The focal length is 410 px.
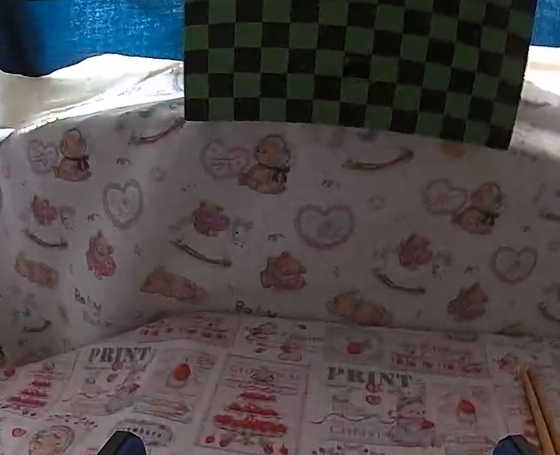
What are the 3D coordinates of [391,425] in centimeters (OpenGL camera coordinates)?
(6.1, -10.7, -20.0)

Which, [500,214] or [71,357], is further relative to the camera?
[71,357]

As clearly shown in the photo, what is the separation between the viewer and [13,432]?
19.1cm

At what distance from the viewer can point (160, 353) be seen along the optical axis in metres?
0.25

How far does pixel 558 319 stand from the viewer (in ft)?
0.86

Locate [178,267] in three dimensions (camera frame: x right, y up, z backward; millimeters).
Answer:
(-69, -26, -274)

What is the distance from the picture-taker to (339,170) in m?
0.23

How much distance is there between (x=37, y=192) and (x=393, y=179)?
24.2 cm

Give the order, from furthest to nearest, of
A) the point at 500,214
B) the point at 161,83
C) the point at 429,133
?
the point at 161,83
the point at 500,214
the point at 429,133

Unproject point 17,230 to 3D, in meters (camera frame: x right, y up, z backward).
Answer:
(-0.205, 0.009, -0.276)

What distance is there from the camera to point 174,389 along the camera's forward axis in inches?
8.78

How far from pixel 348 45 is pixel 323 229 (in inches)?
4.47

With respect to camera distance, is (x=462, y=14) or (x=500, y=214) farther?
(x=500, y=214)

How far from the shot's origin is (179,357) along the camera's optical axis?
24.7 centimetres

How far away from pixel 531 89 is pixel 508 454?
0.33 m

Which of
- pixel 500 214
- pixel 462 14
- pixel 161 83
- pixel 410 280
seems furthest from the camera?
pixel 161 83

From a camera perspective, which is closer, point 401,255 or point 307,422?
point 307,422

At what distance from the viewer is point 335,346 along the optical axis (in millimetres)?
261

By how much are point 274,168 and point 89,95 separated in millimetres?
152

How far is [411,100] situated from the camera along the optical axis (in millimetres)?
194

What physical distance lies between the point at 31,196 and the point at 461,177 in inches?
11.40

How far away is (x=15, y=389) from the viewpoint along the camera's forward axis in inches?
9.87

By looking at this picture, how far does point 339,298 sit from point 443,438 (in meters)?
0.12
